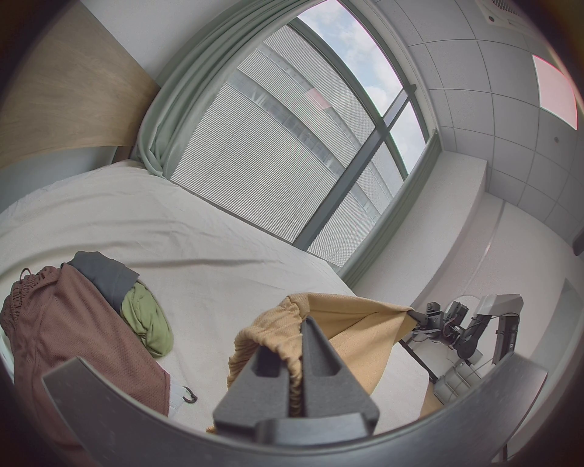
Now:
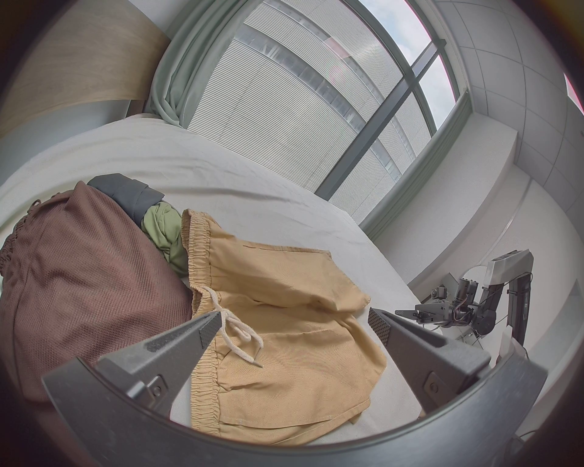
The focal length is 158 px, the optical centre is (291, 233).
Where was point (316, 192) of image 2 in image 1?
[297, 239]
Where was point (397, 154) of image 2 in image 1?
[374, 195]
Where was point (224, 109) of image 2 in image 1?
[207, 160]
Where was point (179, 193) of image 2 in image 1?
[154, 267]
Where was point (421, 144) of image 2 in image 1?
[396, 185]
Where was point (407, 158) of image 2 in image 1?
[383, 198]
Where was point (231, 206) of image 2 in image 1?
[204, 276]
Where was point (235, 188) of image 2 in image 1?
[210, 253]
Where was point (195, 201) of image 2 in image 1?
[169, 274]
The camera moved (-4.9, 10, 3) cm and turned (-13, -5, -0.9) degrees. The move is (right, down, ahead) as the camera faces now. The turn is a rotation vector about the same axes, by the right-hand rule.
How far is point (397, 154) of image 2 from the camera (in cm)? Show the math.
Same point in image 1: (374, 195)
Lens distortion: too large to triangulate
Depth by eye ≈ 142.6 cm
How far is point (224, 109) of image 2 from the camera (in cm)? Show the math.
Same point in image 1: (207, 160)
Lens distortion: too large to triangulate
Depth by eye ≈ 83.4 cm
